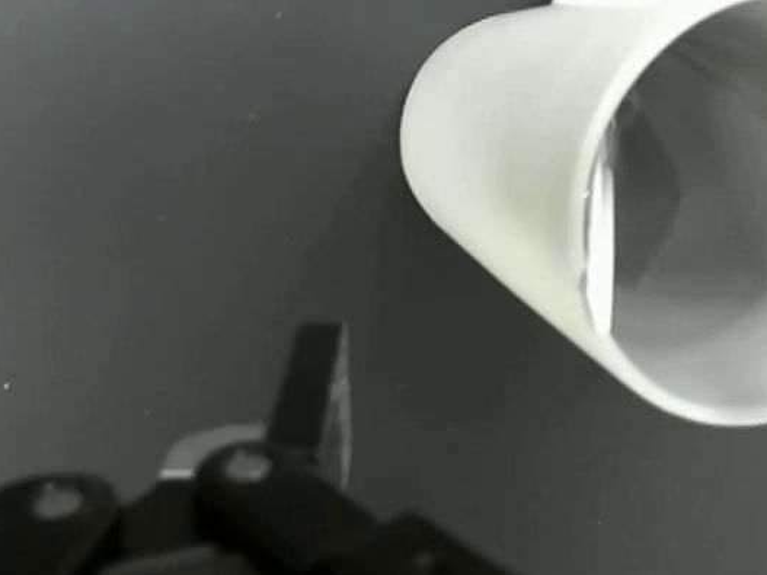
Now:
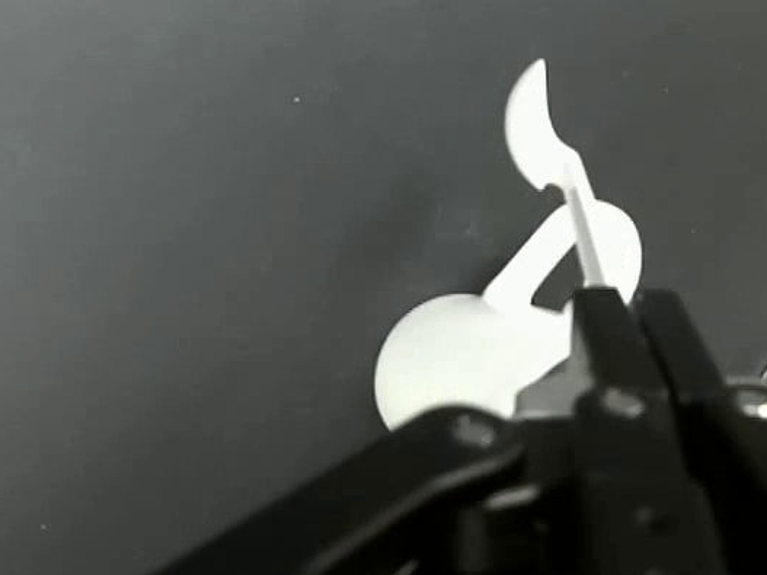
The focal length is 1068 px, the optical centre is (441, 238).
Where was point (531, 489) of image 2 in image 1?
on the gripper
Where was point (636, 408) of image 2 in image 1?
on the gripper
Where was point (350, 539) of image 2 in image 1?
on the gripper
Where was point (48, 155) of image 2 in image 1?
out of view
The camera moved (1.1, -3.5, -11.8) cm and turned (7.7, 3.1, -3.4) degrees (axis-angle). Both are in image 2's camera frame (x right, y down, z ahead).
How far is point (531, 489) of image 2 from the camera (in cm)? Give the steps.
Match in image 1: it moves with the camera, so can't triangulate
Depth ~ 12.2 cm
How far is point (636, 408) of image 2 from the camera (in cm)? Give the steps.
Match in image 1: it moves with the camera, so can't triangulate
Depth ~ 12.8 cm
